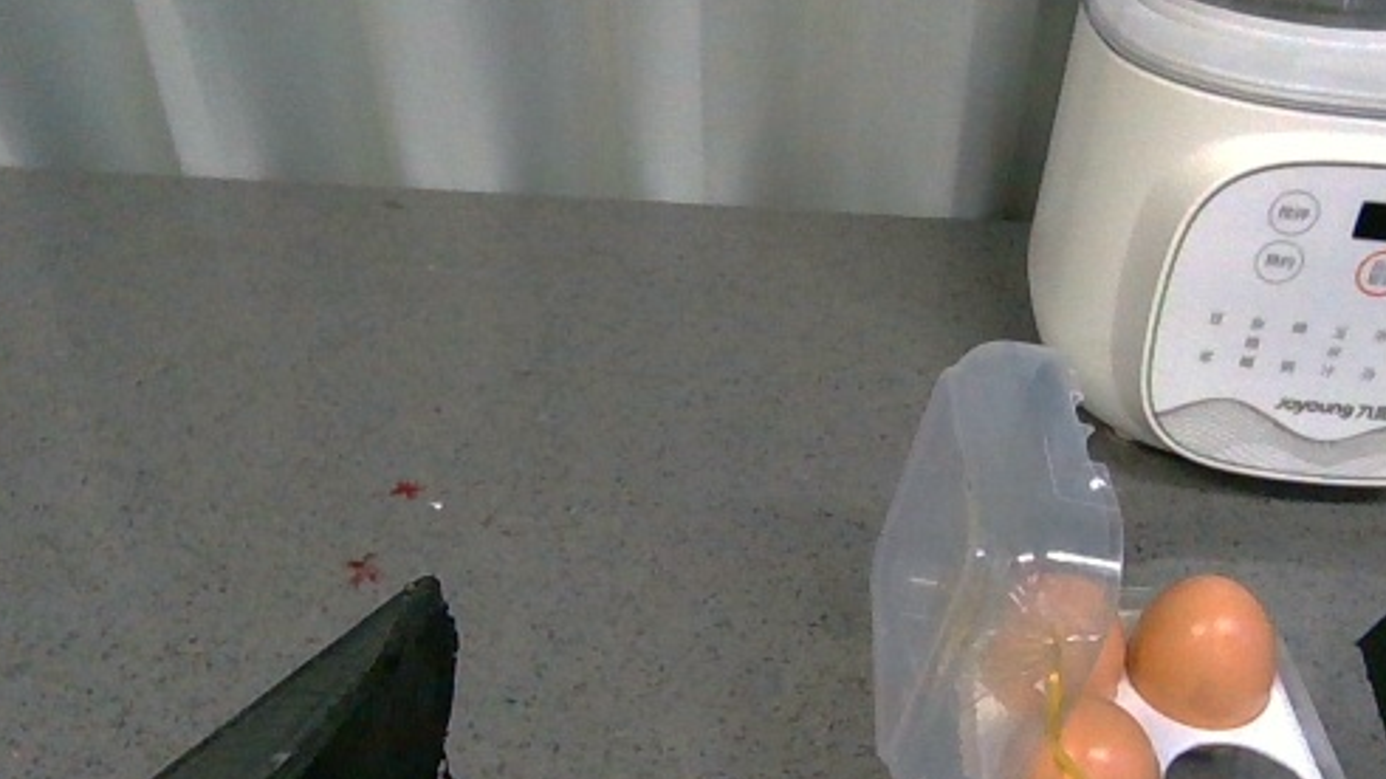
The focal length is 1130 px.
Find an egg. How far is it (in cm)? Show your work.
Pixel: (1203, 636)
Opposite edges: (1201, 577), (1201, 726)
Size in pixels = 726 − 577 = 149 px
Actual size ≈ 4.3 cm
Distance = focal length × actual size ÷ size in pixels = 1130 × 4.3 ÷ 149 = 32.6 cm
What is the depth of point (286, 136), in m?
0.688
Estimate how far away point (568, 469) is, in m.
0.462
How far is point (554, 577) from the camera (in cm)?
40.7
